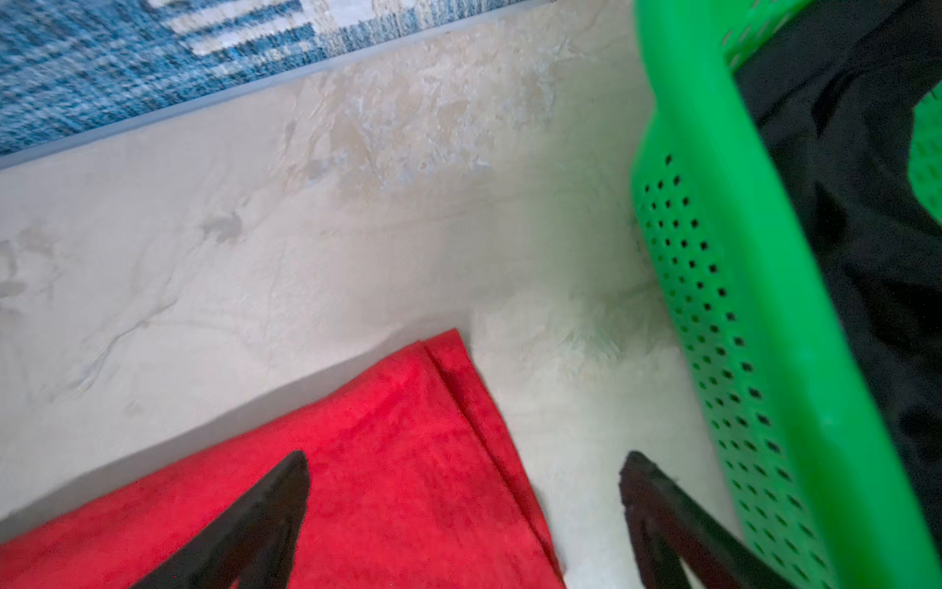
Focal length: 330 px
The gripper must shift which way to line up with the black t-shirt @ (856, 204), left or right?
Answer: right
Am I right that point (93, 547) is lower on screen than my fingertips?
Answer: yes
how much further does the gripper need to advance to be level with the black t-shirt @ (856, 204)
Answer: about 0.04 m
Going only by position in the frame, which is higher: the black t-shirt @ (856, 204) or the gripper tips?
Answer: the black t-shirt @ (856, 204)
